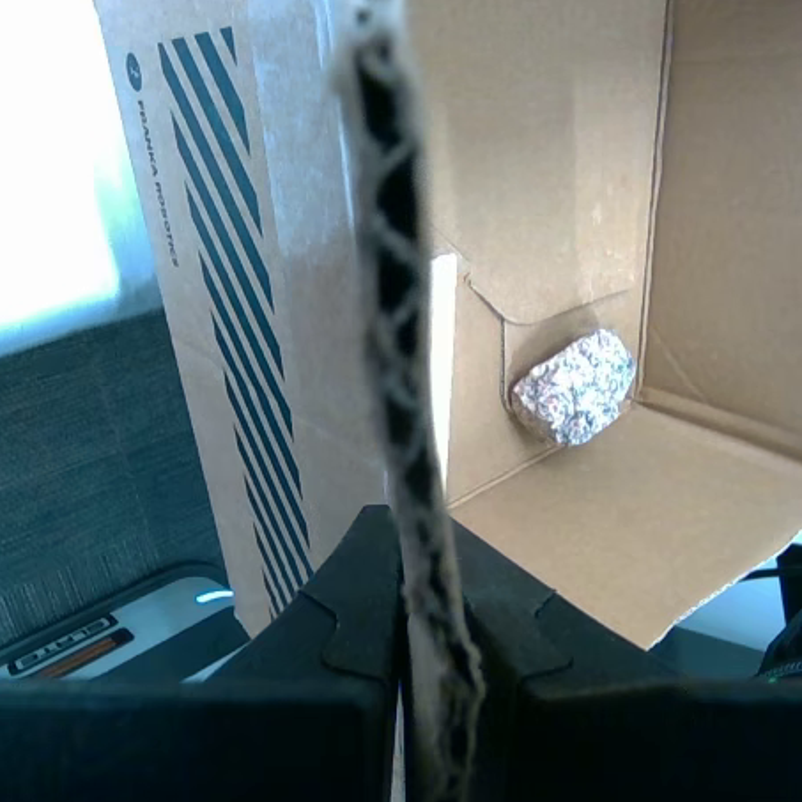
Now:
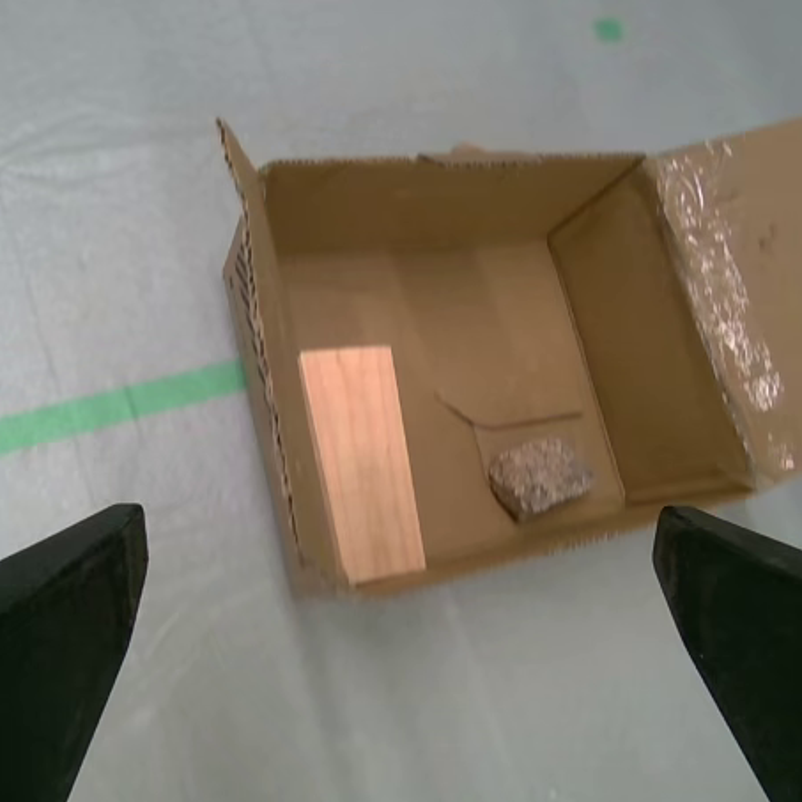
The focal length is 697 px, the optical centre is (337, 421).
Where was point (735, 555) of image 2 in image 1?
on the gripper
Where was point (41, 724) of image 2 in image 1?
on the gripper
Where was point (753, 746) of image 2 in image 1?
on the gripper
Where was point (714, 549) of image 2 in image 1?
on the gripper
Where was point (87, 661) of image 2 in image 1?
on the gripper
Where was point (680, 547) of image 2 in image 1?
on the gripper
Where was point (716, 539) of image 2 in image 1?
on the gripper
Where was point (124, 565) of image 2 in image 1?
on the gripper
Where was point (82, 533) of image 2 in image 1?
on the gripper
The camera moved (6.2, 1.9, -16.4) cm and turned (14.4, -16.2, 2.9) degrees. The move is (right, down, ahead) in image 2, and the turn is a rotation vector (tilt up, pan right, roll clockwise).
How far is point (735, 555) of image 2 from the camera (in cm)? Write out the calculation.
In image 1: it moves with the camera, so can't triangulate
Depth ~ 8.7 cm
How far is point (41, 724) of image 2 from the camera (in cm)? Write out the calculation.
In image 1: it moves with the camera, so can't triangulate
Depth ~ 7.5 cm
